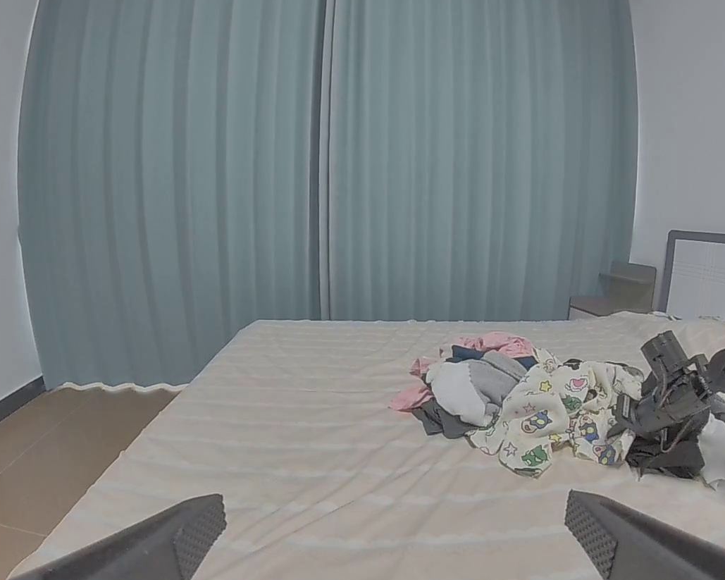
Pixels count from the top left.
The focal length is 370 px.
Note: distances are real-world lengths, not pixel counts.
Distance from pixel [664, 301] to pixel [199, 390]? 2.04 metres
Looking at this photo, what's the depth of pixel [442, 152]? 1.64 metres
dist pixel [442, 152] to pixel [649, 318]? 1.19 metres
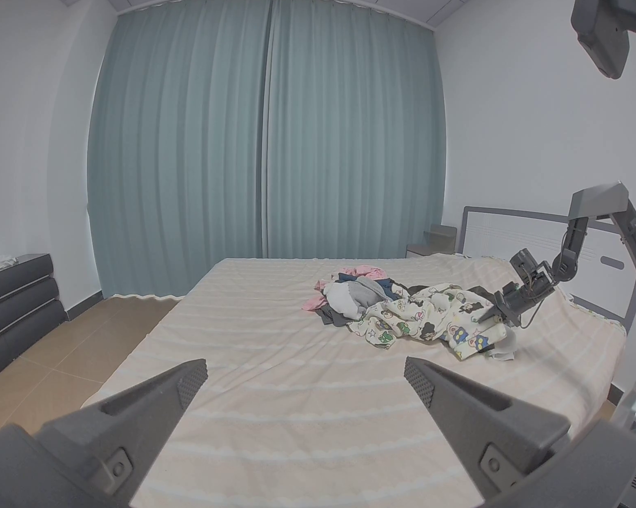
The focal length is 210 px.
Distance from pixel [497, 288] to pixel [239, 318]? 1.19 metres
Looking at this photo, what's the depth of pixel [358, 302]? 0.67 metres
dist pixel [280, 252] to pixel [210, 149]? 0.99 metres
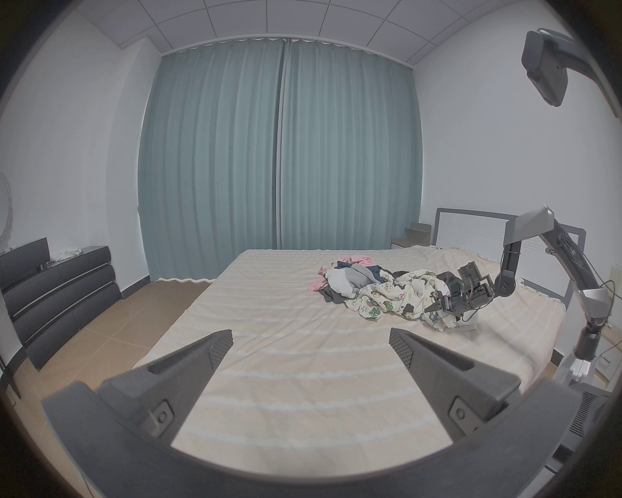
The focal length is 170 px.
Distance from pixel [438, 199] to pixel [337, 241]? 1.25 metres
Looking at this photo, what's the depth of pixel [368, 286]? 0.64 metres
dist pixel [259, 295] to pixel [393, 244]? 1.73 metres
